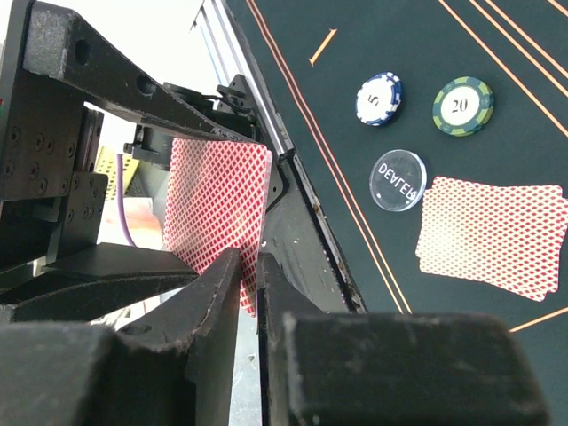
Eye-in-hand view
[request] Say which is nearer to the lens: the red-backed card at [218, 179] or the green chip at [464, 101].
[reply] The closer one is the red-backed card.
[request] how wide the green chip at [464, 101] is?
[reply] Around 0.041 metres, I'd say.
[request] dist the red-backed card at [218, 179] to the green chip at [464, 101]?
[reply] About 0.194 metres apart.
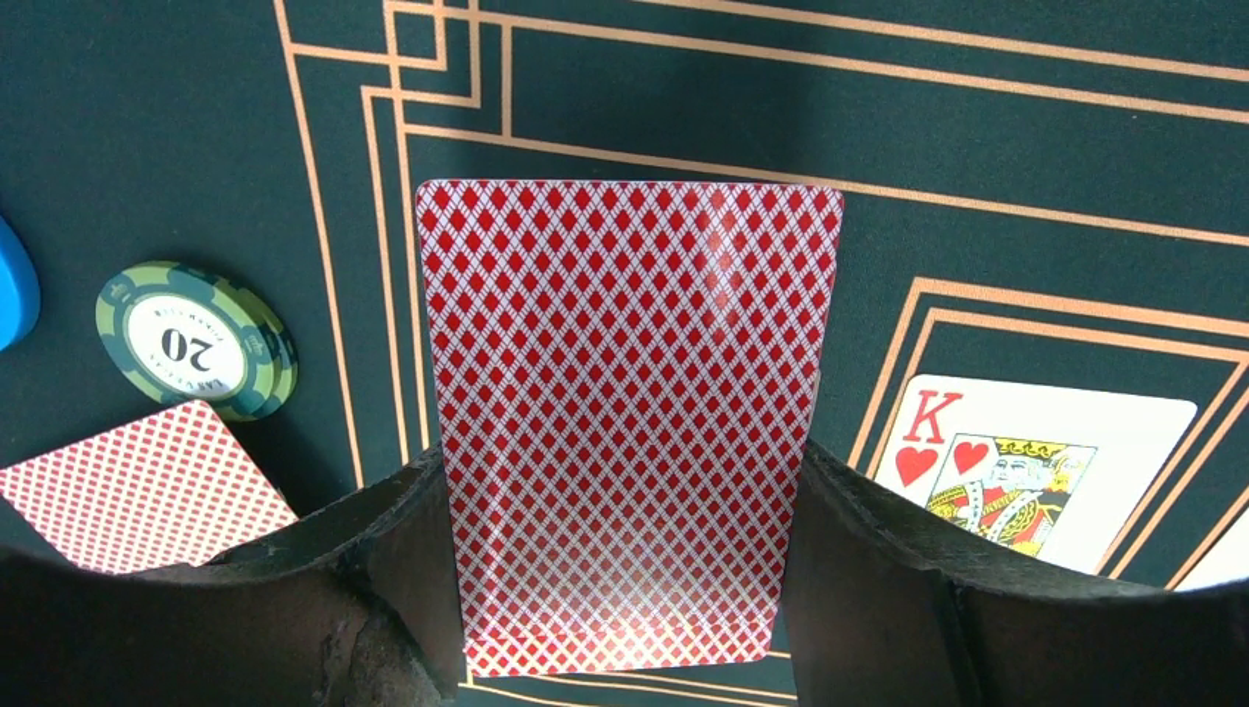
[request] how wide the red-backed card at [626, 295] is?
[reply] Around 0.060 metres, I'd say.
